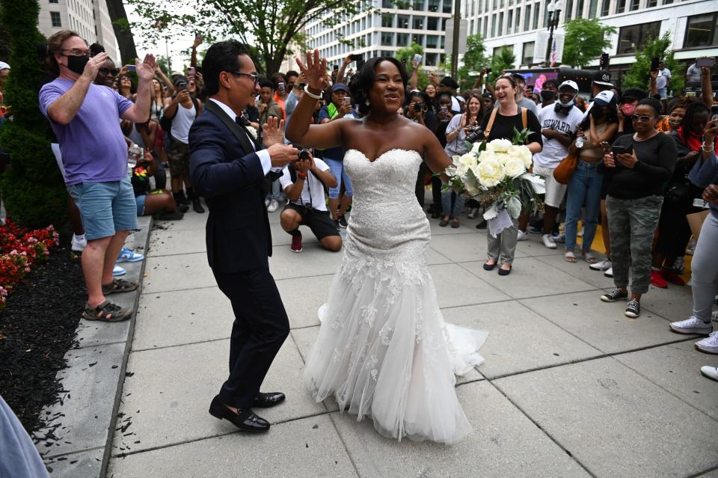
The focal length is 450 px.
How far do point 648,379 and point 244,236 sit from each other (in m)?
3.30

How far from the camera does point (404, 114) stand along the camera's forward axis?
824cm

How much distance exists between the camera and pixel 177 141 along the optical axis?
8289mm

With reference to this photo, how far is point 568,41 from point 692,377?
164 feet

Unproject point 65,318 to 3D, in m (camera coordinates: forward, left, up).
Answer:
(4.05, 2.61, -0.71)

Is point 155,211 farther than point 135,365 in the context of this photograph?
Yes

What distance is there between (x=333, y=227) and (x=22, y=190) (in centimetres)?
399

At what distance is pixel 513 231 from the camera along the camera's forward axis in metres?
5.90

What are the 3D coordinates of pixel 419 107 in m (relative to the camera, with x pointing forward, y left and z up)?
(7.60, -1.01, 2.20)

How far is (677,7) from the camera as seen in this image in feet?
138

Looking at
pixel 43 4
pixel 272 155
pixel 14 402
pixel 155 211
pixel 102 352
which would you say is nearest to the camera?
pixel 272 155

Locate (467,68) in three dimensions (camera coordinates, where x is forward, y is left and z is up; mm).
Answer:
(59812, -14313, 22428)

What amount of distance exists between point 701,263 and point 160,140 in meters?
8.72

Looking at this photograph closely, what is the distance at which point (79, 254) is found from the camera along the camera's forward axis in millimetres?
5598

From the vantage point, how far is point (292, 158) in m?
2.44

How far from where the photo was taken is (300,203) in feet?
21.7

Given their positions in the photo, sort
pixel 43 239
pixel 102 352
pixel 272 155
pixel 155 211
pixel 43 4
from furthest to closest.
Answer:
1. pixel 43 4
2. pixel 155 211
3. pixel 43 239
4. pixel 102 352
5. pixel 272 155

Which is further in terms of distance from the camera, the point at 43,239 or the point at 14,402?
the point at 43,239

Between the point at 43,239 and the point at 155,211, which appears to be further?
the point at 155,211

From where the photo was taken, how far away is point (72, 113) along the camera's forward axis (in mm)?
3582

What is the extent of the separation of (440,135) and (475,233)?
2.00 metres

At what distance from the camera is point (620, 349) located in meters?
4.06

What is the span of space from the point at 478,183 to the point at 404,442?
6.10 ft
